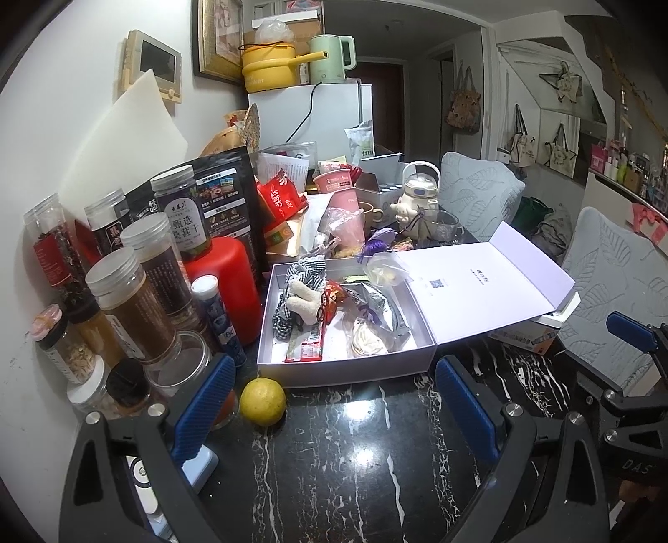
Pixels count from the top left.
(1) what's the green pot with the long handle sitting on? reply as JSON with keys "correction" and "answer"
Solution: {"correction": "the pot with the long handle is yellow, not green", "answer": "on top of a white fridge-like appliance"}
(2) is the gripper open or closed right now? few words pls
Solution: Open, jaws apart
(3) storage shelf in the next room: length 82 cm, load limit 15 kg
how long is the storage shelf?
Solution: The storage shelf is 82 cm long.
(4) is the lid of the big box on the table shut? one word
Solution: No
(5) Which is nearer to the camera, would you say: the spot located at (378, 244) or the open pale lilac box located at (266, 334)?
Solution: open pale lilac box
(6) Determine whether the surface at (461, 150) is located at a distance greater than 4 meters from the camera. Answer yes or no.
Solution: no
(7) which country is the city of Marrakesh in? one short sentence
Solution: Marrakesh is in Morocco.
